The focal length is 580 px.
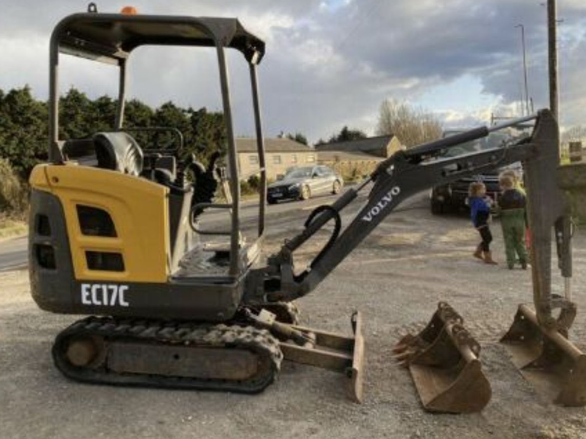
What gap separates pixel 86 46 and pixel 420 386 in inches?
150

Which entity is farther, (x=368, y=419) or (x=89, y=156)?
(x=89, y=156)

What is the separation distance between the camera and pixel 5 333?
583 centimetres

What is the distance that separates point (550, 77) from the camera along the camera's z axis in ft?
46.7

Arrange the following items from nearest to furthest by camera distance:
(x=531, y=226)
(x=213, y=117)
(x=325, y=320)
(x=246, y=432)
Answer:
(x=246, y=432) < (x=531, y=226) < (x=325, y=320) < (x=213, y=117)

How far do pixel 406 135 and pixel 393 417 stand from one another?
5864 centimetres

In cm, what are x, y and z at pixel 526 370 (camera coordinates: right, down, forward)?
(184, 119, 462)

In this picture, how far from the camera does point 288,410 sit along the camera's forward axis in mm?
4117

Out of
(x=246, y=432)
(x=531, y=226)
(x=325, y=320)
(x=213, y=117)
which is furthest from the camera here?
(x=213, y=117)

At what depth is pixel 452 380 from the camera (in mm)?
4401

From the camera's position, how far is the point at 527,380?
449 centimetres

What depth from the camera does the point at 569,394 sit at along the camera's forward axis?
4.07m

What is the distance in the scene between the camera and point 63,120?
21.3 m

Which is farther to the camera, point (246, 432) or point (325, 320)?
point (325, 320)

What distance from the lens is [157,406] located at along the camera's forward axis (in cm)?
416

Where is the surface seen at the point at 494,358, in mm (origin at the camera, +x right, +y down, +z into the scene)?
(1719, 1192, 5018)

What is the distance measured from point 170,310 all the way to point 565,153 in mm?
16449

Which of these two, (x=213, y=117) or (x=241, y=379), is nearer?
(x=241, y=379)

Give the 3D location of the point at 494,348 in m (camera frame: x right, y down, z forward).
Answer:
(1.81, 1.16, 5.28)

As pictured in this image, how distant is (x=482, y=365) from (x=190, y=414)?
8.01 ft

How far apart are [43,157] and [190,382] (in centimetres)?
1946

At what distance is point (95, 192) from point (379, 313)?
3556mm

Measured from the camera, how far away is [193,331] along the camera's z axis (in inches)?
173
